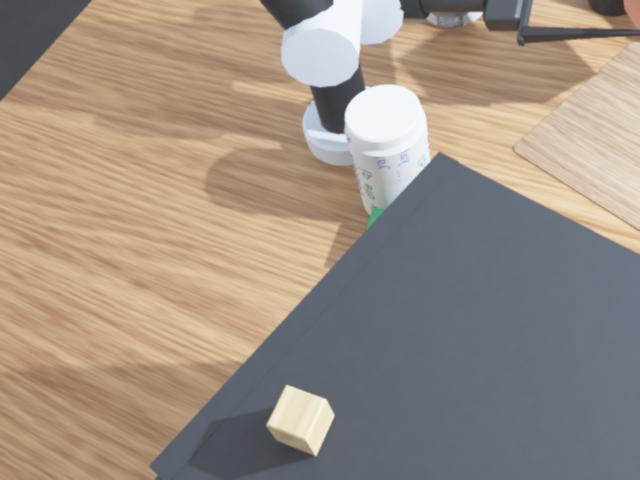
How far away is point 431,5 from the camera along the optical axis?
856 mm

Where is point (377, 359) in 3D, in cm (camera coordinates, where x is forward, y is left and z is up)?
(45.3, -3.3, -6.9)

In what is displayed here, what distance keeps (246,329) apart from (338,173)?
0.746ft

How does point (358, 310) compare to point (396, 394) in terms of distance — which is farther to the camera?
point (358, 310)

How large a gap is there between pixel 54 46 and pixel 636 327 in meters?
1.03

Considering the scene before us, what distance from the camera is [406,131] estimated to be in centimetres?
77.0

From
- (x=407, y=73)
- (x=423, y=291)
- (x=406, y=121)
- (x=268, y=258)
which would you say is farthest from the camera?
(x=407, y=73)

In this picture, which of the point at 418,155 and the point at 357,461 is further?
the point at 418,155

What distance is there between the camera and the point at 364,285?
48.3 centimetres

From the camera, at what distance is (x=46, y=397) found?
857 mm

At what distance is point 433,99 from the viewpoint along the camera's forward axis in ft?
3.23

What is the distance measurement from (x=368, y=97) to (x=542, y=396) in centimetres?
45.3

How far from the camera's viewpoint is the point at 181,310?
0.88 metres

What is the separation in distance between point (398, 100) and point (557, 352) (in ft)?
1.37

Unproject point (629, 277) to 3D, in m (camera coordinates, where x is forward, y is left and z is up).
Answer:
(0.449, -0.178, -0.022)

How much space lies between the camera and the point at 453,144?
3.075ft

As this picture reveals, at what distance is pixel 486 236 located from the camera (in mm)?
484
